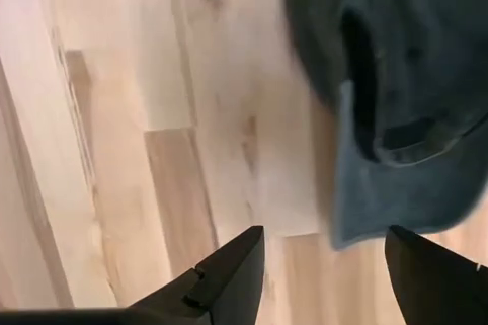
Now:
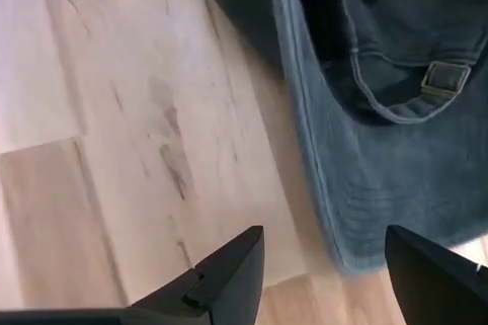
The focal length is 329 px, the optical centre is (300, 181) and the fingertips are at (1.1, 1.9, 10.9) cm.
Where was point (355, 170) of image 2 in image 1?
[361, 194]
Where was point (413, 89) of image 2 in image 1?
[418, 137]
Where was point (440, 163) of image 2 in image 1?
[418, 189]
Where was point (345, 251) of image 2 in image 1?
[339, 238]
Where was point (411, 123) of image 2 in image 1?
[405, 166]
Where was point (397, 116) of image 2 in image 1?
[396, 164]
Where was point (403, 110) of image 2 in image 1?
[404, 156]
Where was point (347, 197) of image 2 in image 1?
[351, 209]
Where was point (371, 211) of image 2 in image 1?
[364, 214]
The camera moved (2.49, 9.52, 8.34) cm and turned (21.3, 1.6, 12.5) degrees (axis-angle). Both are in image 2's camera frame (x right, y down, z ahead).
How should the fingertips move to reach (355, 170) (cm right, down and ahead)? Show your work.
In image 1: (361, 194)
Lens distortion: small
With the camera's turn undone = (361, 194) rotated by (-21.3, -1.6, -12.5) degrees = (372, 309)
Parallax in y = 309 − 170 = 139 px
Pixels from centre = 309 − 181 = 128 px
Depth = (focal length × move down − pixels from centre × move ahead) / parallax = (329 × 9.52 − 128 × 8.34) / 139 = (3132.08 − 1067.52) / 139 = 2064.56 / 139 = 14.9 cm
Right of the camera = (x − centre x) × depth / focal length = (355 − 300) × 14.9 / 329 = 2.5 cm
Down from the camera = (y − centre y) × depth / focal length = (170 − 181) × 14.9 / 329 = -0.5 cm
Offset = (right, down, depth) − fingertips = (2.5, -0.5, 14.9) − (1.1, 1.9, 10.9) = (1.4, -2.4, 4.0) cm
Would closing now pinch that exact spot? no
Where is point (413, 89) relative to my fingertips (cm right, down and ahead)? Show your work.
In image 1: (418, 137)
Lens distortion: small
With the camera's turn undone = (418, 137) rotated by (-21.3, -1.6, -12.5) degrees = (410, 236)
Parallax in y = 236 − 89 = 147 px
Pixels from centre = 236 − 181 = 55 px
Depth = (focal length × move down − pixels from centre × move ahead) / parallax = (329 × 9.52 − 55 × 8.34) / 147 = (3132.08 − 458.7) / 147 = 2673.38 / 147 = 18.2 cm
Right of the camera = (x − centre x) × depth / focal length = (413 − 300) × 18.2 / 329 = 6.3 cm
Down from the camera = (y − centre y) × depth / focal length = (89 − 181) × 18.2 / 329 = -5.1 cm
Offset = (right, down, depth) − fingertips = (6.3, -5.1, 18.2) − (1.1, 1.9, 10.9) = (5.2, -7.0, 7.3) cm
Would closing now pinch that exact spot? no
